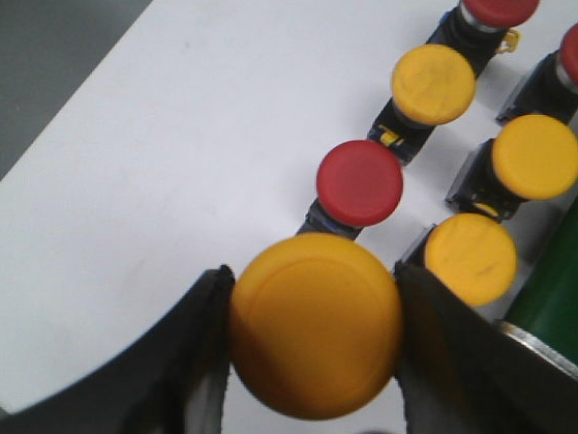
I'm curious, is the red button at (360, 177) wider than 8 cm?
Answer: nope
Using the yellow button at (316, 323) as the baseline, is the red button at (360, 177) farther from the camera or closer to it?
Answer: farther
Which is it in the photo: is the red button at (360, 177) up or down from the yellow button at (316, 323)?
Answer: up
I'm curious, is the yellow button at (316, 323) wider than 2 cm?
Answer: yep
